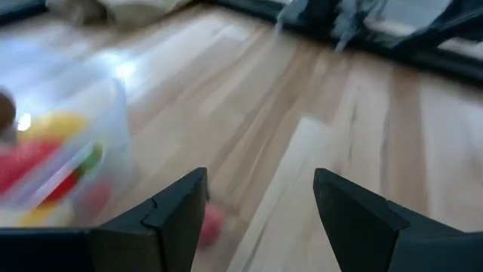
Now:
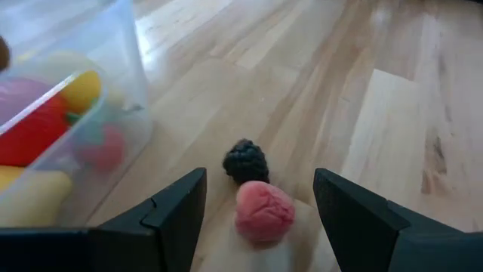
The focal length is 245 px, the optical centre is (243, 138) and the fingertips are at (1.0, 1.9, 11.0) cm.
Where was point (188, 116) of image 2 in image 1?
[155, 152]
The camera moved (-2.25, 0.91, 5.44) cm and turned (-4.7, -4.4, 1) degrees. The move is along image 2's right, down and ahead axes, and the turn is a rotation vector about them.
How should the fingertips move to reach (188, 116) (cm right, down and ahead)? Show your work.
Match in image 1: (155, 152)
Lens distortion: small
Corrected for the turn = (155, 152) rotated by (4.7, 4.4, -1) degrees = (176, 133)
Parallax in y = 133 - 116 = 17 px
Pixels from centre = 133 - 138 = -5 px
Depth = (focal length * move down - pixels from centre * move ahead) / parallax = (245 * 0.91 - (-5) * 5.44) / 17 = (222.95 - (-27.2)) / 17 = 250.15 / 17 = 14.7 cm
Right of the camera = (x - centre x) * depth / focal length = (188 - 243) * 14.7 / 245 = -3.3 cm
Down from the camera = (y - centre y) * depth / focal length = (116 - 138) * 14.7 / 245 = -1.3 cm
Offset = (right, down, depth) - fingertips = (-3.3, -1.3, 14.7) - (1.0, 1.9, 11.0) = (-4.3, -3.2, 3.7) cm
Would closing now pinch that exact spot? no
